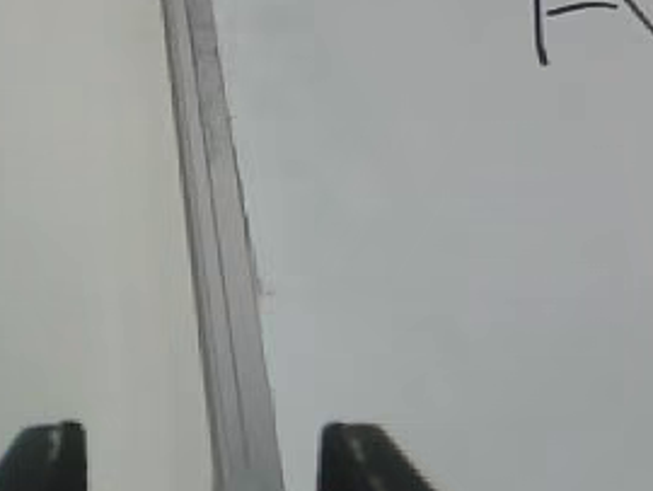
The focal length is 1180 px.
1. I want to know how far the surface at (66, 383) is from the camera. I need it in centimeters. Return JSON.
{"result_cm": 35.9}
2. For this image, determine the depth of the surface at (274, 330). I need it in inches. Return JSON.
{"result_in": 15.1}
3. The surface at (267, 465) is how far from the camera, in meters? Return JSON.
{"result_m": 0.356}
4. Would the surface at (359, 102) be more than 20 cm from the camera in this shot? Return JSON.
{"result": true}
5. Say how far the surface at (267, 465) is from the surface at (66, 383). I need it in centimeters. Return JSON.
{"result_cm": 6.6}
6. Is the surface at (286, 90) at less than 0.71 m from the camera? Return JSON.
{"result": true}
